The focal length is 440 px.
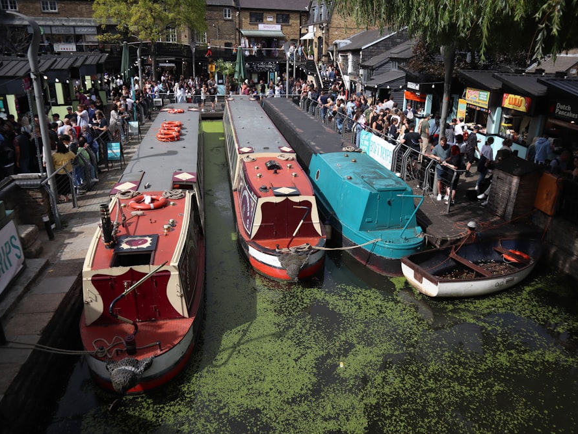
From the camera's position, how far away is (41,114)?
1136 cm

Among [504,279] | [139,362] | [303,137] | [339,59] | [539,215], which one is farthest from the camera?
[339,59]

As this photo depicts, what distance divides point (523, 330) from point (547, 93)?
1009 cm

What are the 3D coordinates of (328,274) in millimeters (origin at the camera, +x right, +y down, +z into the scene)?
(1061, 1541, 11762)

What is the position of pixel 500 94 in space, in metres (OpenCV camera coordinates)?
(8.80, -5.12, 18.22)

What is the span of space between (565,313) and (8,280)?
12066 millimetres

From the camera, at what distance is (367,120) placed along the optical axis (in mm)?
21785

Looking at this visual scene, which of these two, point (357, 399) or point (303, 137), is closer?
point (357, 399)

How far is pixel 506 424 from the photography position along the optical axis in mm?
7219

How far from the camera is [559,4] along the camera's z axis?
691 centimetres

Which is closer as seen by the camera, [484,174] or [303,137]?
[484,174]

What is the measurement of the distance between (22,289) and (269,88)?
2912 centimetres

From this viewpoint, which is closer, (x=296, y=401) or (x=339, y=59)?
(x=296, y=401)

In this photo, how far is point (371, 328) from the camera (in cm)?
954

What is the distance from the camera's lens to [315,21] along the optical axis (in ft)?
159

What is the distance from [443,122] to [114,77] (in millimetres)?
34155

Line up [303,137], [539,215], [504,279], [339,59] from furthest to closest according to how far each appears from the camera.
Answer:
[339,59] → [303,137] → [539,215] → [504,279]

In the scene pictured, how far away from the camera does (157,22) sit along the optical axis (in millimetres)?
34271

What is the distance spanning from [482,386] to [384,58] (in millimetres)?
26562

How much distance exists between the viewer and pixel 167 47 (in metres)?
41.5

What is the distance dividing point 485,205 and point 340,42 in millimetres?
32035

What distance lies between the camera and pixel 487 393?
25.7 feet

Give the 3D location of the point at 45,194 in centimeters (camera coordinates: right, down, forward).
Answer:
(-629, -59, 1157)
